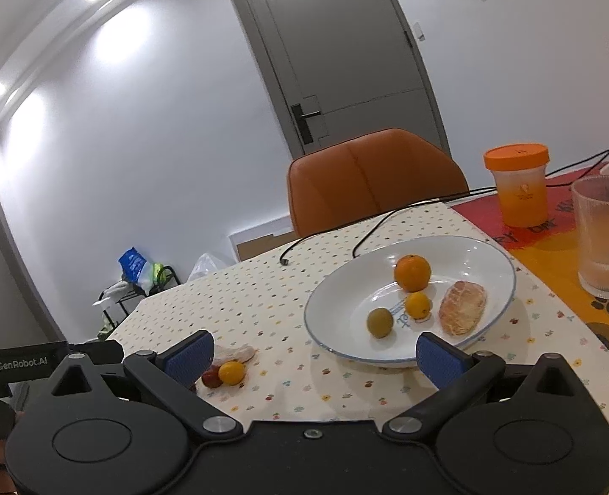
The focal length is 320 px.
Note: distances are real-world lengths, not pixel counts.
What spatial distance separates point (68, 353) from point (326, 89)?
5.738 feet

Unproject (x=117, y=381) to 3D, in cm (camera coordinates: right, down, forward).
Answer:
(-5.4, 3.8, 7.3)

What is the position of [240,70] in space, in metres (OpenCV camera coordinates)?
(-0.370, -1.011, 1.589)

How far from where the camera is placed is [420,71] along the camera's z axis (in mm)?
1524

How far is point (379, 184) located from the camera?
0.79m

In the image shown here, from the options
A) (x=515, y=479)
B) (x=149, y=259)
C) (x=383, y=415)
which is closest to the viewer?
(x=515, y=479)

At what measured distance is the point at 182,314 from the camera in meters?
0.52

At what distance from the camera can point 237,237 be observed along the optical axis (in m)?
1.90

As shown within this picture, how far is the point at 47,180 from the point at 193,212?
1.37 metres

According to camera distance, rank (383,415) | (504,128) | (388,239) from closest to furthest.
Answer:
1. (383,415)
2. (388,239)
3. (504,128)

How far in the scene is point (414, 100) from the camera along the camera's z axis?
1586 mm

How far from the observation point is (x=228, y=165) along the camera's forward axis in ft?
5.84

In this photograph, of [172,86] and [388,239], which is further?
[172,86]

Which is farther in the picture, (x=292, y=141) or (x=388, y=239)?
(x=292, y=141)

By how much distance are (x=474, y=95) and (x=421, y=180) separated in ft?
2.44

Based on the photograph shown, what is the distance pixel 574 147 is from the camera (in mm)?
631

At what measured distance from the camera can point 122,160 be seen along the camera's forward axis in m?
1.78

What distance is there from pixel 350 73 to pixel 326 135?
0.39 metres

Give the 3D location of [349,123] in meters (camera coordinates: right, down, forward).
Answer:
(0.245, -0.693, 1.658)

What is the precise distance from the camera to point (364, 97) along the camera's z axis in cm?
160.4

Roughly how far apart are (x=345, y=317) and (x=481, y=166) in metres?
1.38

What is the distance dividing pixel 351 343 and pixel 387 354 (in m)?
0.04

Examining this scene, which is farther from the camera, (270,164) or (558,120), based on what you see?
(270,164)
